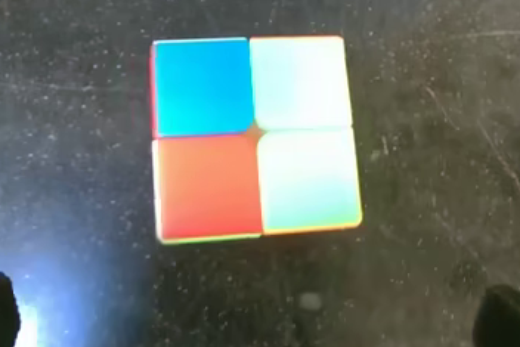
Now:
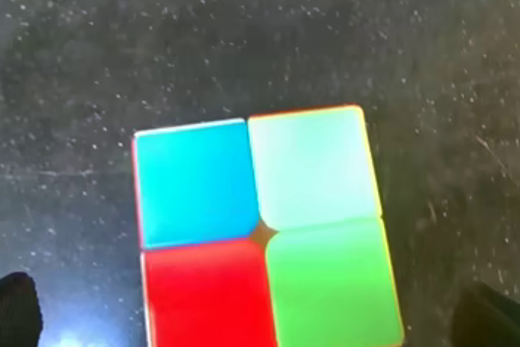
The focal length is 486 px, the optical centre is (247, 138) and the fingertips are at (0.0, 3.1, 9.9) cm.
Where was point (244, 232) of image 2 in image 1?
[240, 129]
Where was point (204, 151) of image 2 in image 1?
[212, 60]
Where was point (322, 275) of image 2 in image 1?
[301, 167]
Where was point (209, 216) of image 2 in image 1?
[212, 114]
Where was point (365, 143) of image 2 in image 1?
[344, 68]
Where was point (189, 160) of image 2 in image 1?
[199, 67]
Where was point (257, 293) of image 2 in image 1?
[248, 177]
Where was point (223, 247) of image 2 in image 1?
[223, 139]
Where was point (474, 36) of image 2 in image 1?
[432, 2]
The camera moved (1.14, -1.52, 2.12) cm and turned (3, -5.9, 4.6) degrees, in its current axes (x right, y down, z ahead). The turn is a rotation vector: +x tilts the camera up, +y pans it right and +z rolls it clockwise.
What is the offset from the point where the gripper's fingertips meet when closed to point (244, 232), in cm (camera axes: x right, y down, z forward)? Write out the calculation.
In image 1: (240, 129)
Lens distortion: small
Without the rotation = (240, 129) rotated by (-3, 5.9, -4.6) degrees = (290, 153)
Shift in y = 153 - 232 = -79 px
Pixels from centre = 153 - 138 = 15 px
Depth = (focal length * move down - pixels from centre * move ahead) / shift = (486 * (-1.52) - 15 * 2.12) / (-79) = (-738.72 - 31.8) / (-79) = -770.52 / (-79) = 9.8 cm
Right of the camera = (x - centre x) * depth / focal length = (244 - 247) * 9.8 / 486 = -0.1 cm
Down from the camera = (y - centre y) * depth / focal length = (232 - 138) * 9.8 / 486 = 1.9 cm
Offset = (right, down, depth) - fingertips = (-0.1, 1.9, 9.8) - (0.0, 3.1, 9.9) = (-0.1, -1.2, -0.1) cm
Is that point where the fingertips would close? maybe
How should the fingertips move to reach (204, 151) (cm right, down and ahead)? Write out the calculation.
In image 1: (212, 60)
Lens distortion: small
Without the rotation = (212, 60) rotated by (-3, 5.9, -4.6) degrees = (257, 87)
Shift in y = 87 - 151 = -64 px
Pixels from centre = 87 - 138 = -51 px
Depth = (focal length * move down - pixels from centre * move ahead) / shift = (486 * (-1.52) - (-51) * 2.12) / (-64) = (-738.72 - (-108.12)) / (-64) = -630.6 / (-64) = 9.9 cm
Right of the camera = (x - centre x) * depth / focal length = (204 - 247) * 9.9 / 486 = -0.9 cm
Down from the camera = (y - centre y) * depth / focal length = (151 - 138) * 9.9 / 486 = 0.3 cm
Offset = (right, down, depth) - fingertips = (-0.9, 0.3, 9.9) - (0.0, 3.1, 9.9) = (-0.9, -2.8, 0.0) cm
Is that point where the fingertips would close? no
